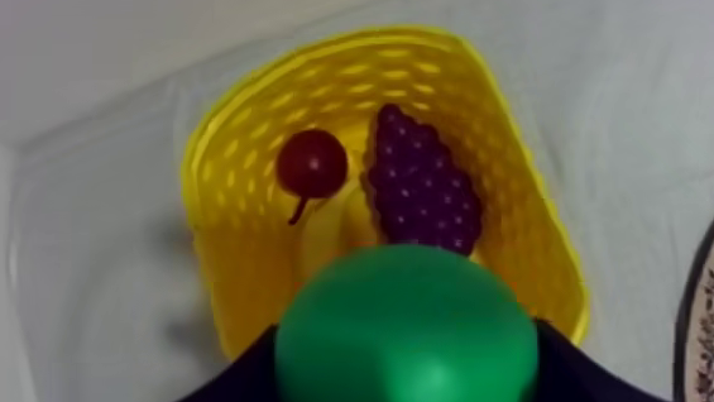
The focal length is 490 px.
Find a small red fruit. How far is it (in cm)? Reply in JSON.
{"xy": [314, 162], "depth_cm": 35.0}
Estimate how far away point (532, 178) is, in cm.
26.8
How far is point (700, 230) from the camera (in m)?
0.34
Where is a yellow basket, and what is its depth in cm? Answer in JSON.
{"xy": [224, 148], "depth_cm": 31.5}
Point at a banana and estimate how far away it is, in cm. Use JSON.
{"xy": [330, 230], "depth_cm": 37.1}
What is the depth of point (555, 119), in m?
0.37
